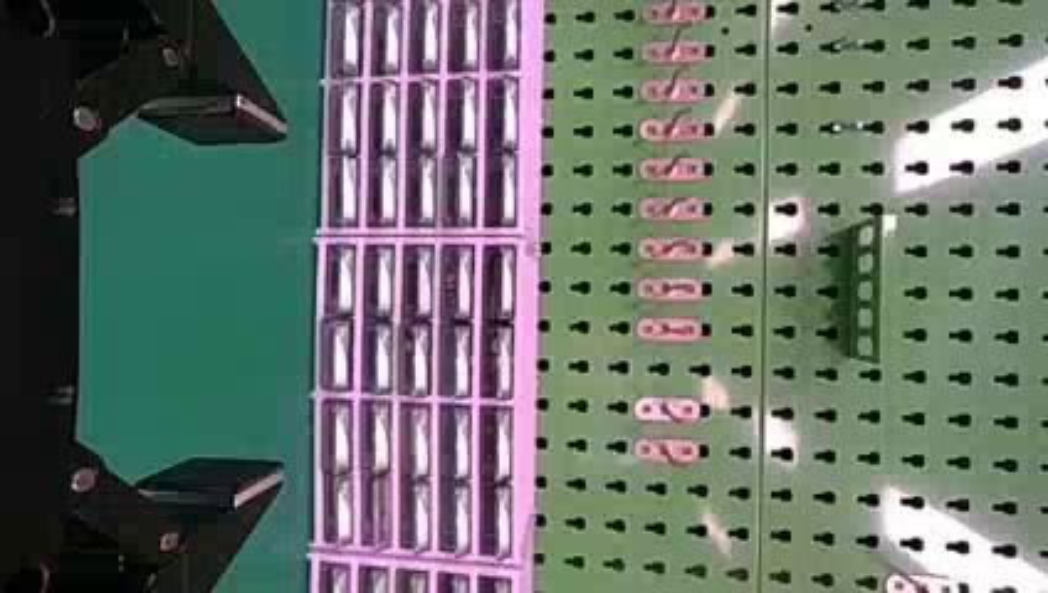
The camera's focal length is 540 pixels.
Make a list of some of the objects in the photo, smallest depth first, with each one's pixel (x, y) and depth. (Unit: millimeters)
1. pink plastic grid rack: [428, 235]; 548 mm
2. green terminal block: [863, 240]; 627 mm
3. green perforated board: [811, 361]; 644 mm
4. pink plastic link: [688, 411]; 659 mm
5. pink plastic link: [661, 450]; 663 mm
6. pink plastic link: [676, 287]; 665 mm
7. pink plastic link: [673, 169]; 667 mm
8. pink plastic link: [651, 329]; 668 mm
9. pink plastic link: [676, 129]; 669 mm
10. pink plastic link: [651, 248]; 670 mm
11. pink plastic link: [651, 208]; 670 mm
12. pink plastic link: [658, 50]; 672 mm
13. pink plastic link: [653, 90]; 672 mm

